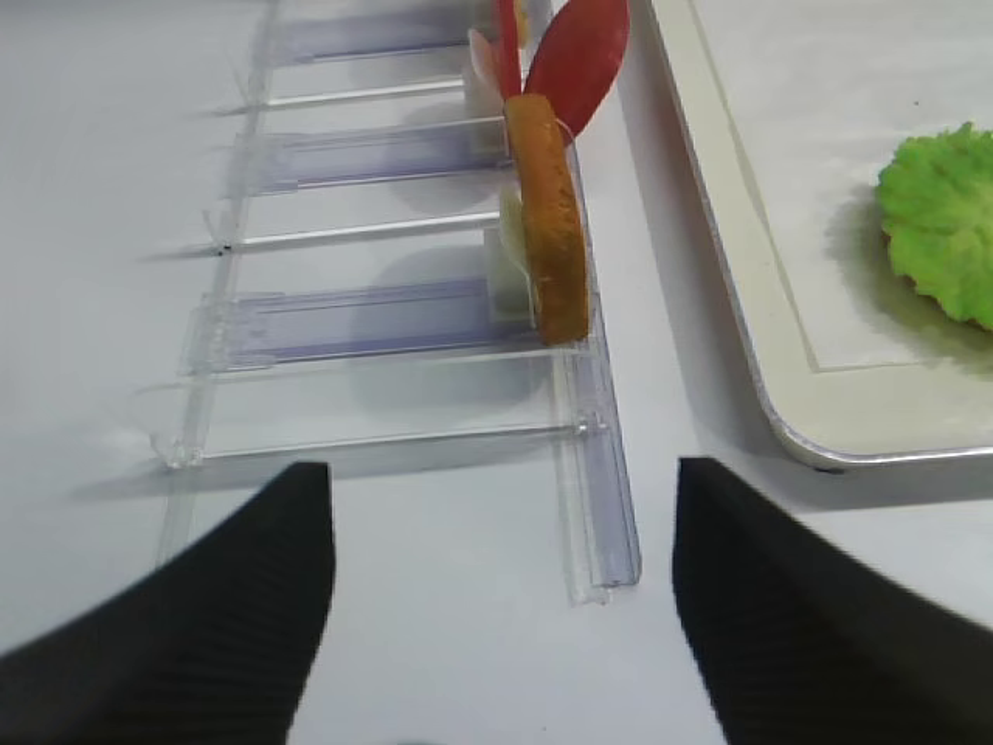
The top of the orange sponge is 9.7 cm above the work surface.
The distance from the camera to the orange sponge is 26.1 cm.
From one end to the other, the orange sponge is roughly 9.5 cm.
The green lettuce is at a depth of 33.8 cm.
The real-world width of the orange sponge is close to 1.8 cm.
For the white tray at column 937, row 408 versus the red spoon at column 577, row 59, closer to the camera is the white tray.
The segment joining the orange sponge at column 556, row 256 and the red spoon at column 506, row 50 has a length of 14.1 cm.
